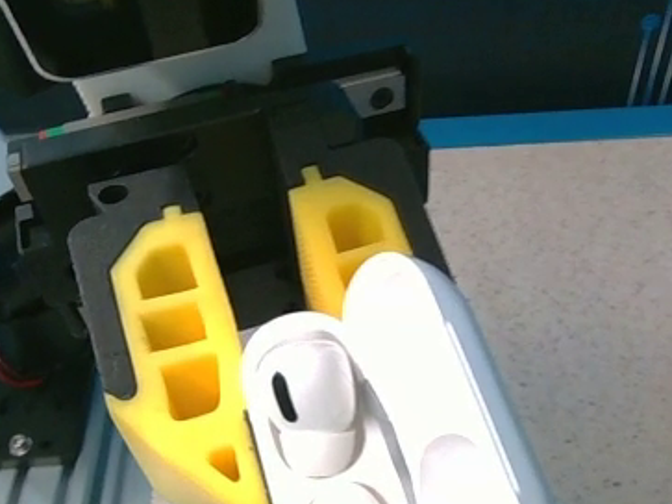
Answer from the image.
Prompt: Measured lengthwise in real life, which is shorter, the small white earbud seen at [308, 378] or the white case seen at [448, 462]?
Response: The small white earbud.

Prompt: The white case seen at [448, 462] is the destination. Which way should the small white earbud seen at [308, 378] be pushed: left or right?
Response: Right.

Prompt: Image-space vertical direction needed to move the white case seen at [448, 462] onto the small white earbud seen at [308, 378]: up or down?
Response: Up.

